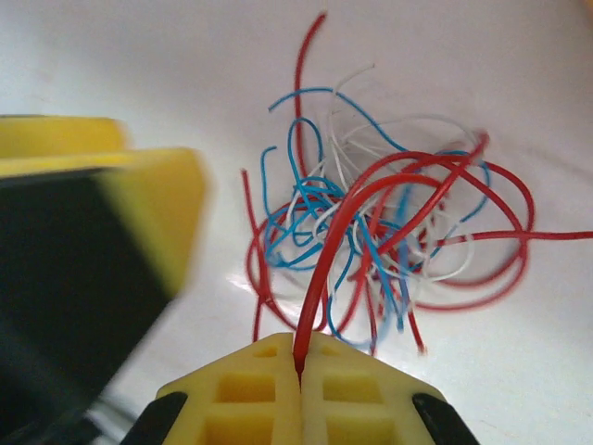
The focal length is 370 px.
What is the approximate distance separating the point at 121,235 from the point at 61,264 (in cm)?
1.2

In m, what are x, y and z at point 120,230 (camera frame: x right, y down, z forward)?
(-0.036, 0.002, 0.075)

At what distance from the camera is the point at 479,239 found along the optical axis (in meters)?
0.201

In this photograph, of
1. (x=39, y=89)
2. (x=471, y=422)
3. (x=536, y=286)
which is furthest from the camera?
(x=39, y=89)

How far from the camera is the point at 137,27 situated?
0.232 meters

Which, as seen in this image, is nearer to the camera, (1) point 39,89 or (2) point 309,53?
(2) point 309,53

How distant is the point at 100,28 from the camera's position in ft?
0.784

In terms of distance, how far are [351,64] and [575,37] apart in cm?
10.9

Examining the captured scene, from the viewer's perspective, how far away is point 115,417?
0.917 ft

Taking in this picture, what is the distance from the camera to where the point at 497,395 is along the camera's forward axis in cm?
21.1

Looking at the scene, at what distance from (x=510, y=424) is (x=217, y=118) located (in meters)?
0.254

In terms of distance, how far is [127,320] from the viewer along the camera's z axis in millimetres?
80

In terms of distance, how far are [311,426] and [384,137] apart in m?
0.176

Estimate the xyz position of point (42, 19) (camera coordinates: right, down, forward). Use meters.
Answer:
(-0.174, -0.140, 0.249)

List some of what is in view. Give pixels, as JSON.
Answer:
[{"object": "cables", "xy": [388, 231]}]

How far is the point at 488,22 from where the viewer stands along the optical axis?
0.604 ft

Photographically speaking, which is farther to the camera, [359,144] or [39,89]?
[39,89]

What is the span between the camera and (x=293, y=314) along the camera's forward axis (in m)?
0.235
